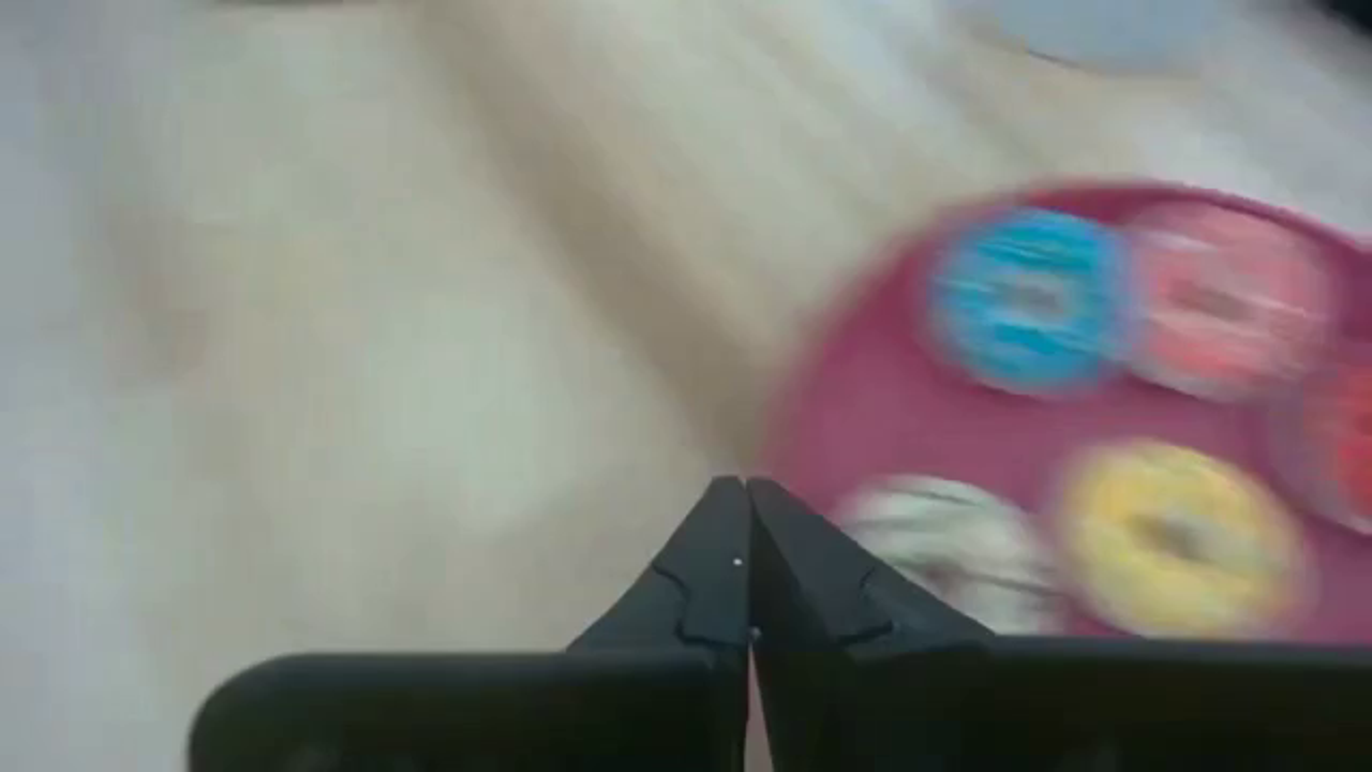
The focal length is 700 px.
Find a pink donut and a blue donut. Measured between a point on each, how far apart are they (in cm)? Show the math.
Pink donut: at (1231, 277), depth ≈ 17.9 cm
Blue donut: at (1032, 281), depth ≈ 17.9 cm
Gap in the image plane ≈ 5.2 cm
Depth gap = 17.9 - 17.9 = 0.0 cm
Distance = √(gap in the image plane² + depth gap²) = √(5.2² + 0.0²) = 5.2 cm
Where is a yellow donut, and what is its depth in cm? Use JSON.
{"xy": [1184, 543], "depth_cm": 16.1}
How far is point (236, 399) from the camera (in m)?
0.210
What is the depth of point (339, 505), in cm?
19.7
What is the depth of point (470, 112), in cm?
24.4
